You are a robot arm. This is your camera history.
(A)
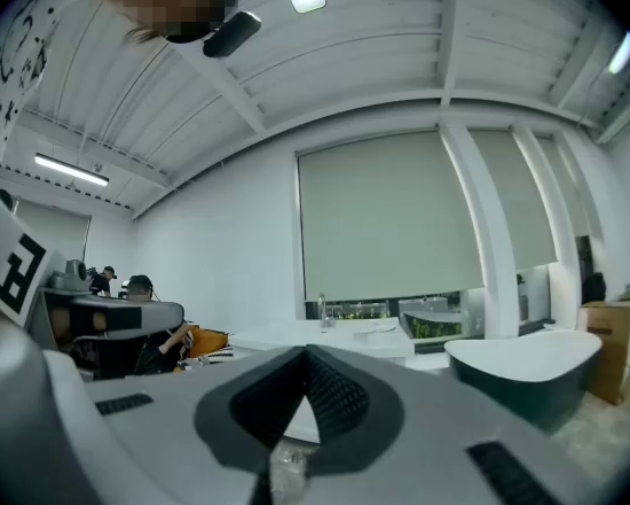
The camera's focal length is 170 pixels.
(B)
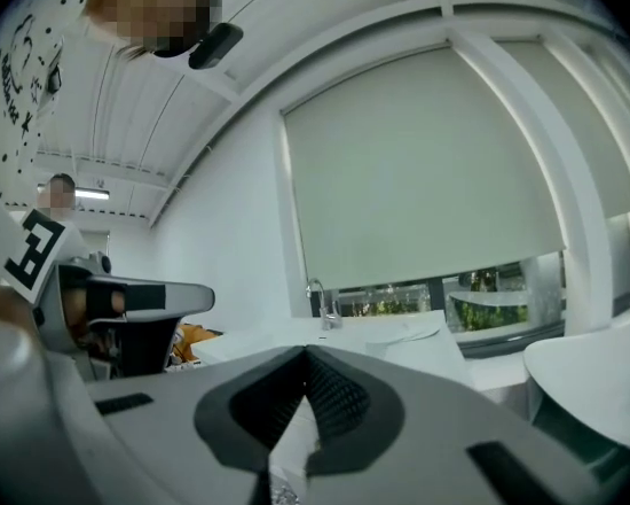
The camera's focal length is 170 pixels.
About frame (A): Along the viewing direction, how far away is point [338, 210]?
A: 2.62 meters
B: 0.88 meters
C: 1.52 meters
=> C: 1.52 meters
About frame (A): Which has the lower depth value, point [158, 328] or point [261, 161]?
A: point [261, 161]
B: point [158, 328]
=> B: point [158, 328]
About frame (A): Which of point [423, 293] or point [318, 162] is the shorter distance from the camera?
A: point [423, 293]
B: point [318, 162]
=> A: point [423, 293]
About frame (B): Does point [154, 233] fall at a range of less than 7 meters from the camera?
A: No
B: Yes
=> B: Yes
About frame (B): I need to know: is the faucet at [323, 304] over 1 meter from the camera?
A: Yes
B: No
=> B: No
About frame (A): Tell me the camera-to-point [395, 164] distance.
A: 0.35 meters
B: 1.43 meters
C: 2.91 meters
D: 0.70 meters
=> B: 1.43 meters
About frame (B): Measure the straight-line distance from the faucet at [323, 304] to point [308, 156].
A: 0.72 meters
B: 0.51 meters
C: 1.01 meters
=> C: 1.01 meters
